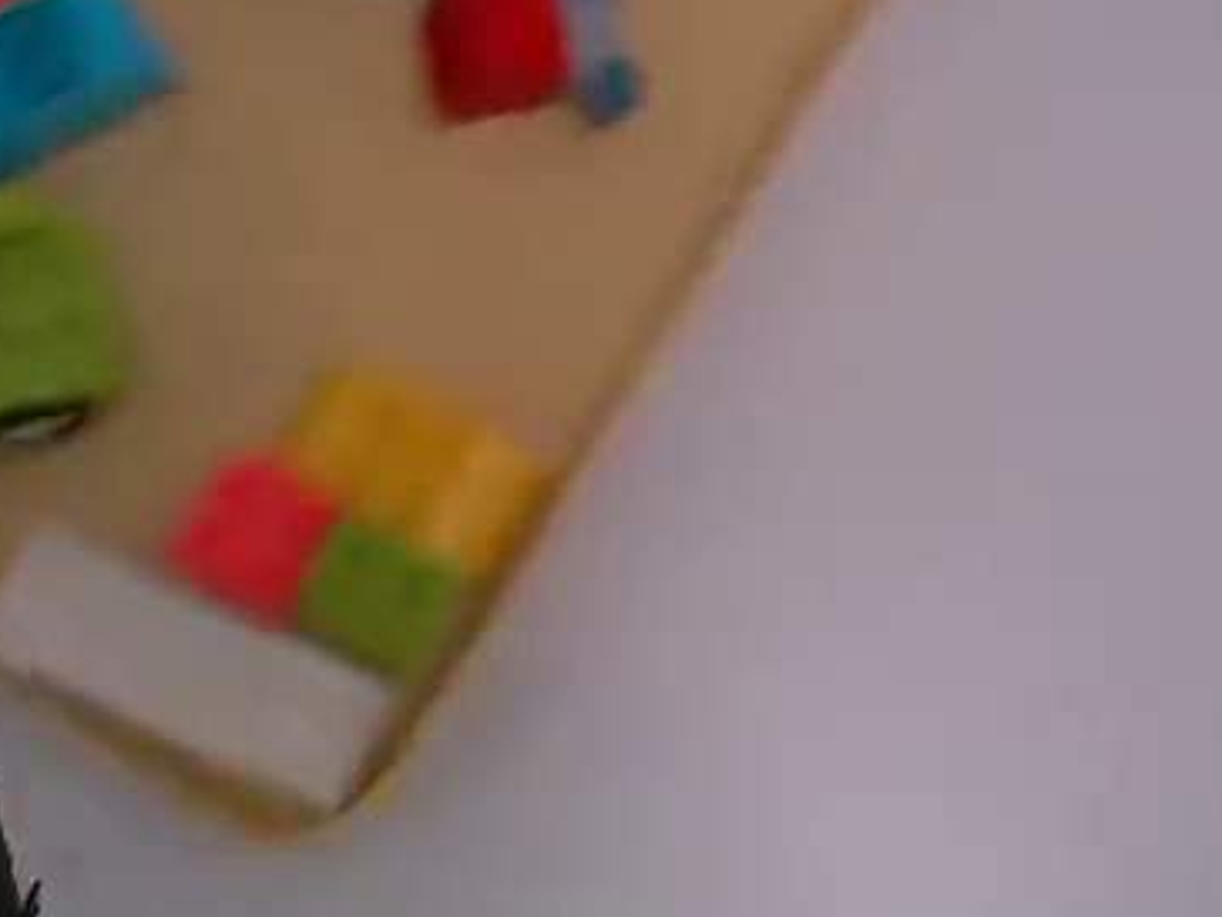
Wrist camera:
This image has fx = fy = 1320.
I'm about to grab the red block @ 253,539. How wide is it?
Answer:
3.2 centimeters.
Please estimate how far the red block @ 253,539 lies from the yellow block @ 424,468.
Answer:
4.4 centimeters.
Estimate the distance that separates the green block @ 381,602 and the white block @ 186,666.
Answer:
5.1 centimeters.
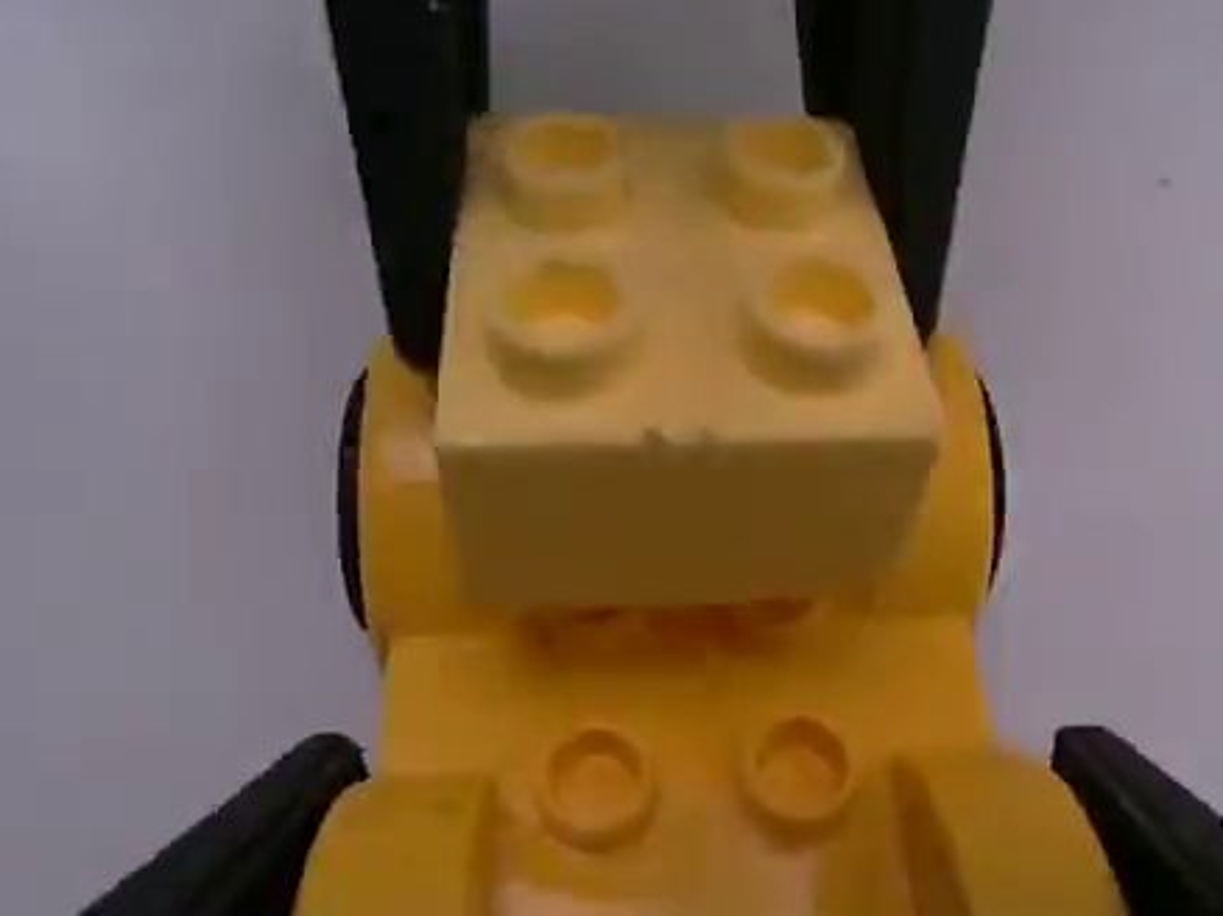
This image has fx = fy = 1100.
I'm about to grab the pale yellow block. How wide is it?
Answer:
3.2 centimeters.
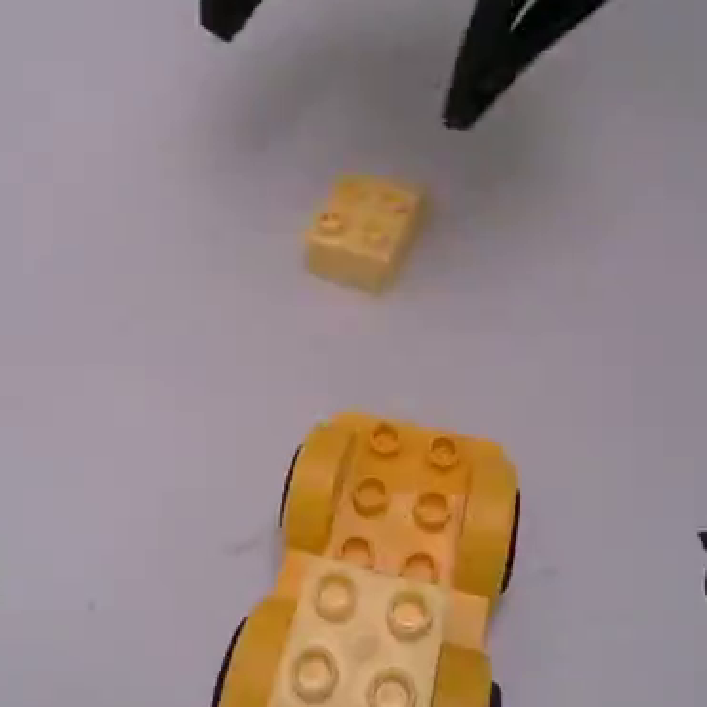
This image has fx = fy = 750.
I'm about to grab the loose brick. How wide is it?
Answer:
3.5 centimeters.
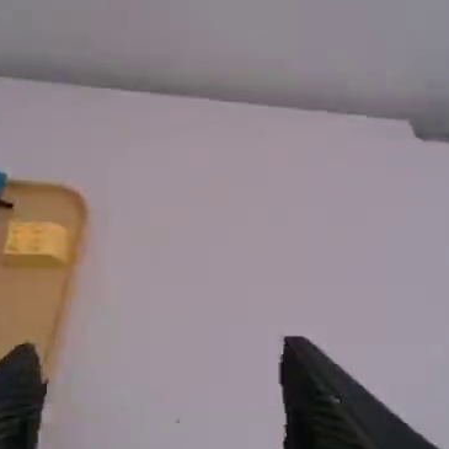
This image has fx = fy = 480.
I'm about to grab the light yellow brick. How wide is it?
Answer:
3.4 centimeters.
